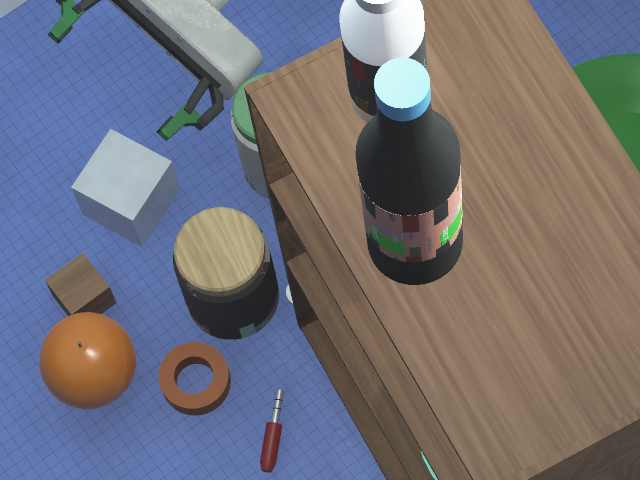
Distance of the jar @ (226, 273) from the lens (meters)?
~1.88 meters.
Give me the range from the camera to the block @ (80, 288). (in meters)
~1.96 meters.
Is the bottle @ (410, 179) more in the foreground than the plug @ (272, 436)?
Yes.
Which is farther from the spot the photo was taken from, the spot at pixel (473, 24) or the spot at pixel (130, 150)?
The spot at pixel (130, 150).
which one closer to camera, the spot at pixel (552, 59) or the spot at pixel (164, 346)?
The spot at pixel (552, 59).
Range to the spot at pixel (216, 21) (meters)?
~1.96 meters.
